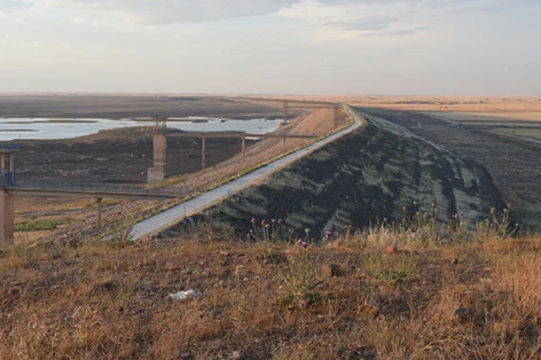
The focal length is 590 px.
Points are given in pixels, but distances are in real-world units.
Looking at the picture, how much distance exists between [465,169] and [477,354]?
4701 centimetres

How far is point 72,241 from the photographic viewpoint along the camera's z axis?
1418 centimetres

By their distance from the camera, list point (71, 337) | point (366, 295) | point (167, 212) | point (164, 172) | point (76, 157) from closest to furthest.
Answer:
point (71, 337) < point (366, 295) < point (167, 212) < point (164, 172) < point (76, 157)

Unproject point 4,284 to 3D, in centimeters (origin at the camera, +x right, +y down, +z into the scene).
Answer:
(-350, 137, 776)

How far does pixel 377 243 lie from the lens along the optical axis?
34.8ft

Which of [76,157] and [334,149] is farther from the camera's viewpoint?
[76,157]

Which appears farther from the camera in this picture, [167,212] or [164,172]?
[164,172]

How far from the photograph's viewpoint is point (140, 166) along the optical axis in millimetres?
58304

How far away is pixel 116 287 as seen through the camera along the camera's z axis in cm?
741

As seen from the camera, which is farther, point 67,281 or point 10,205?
point 10,205

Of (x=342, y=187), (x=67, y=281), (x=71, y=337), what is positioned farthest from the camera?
(x=342, y=187)

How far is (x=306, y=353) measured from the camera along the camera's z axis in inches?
195

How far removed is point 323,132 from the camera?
67.8 metres

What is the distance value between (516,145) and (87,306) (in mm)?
70453

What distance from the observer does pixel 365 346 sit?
204 inches

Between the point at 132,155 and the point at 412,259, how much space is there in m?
61.3

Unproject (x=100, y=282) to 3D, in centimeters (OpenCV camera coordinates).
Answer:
(-216, 129, 752)

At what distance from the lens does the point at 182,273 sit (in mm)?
8115

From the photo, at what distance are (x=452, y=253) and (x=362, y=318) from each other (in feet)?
11.1

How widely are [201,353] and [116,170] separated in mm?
52833

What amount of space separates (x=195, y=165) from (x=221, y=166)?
1285 cm

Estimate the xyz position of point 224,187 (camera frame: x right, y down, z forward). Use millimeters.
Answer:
(-2170, 325, 27440)

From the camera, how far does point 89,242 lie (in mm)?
12429
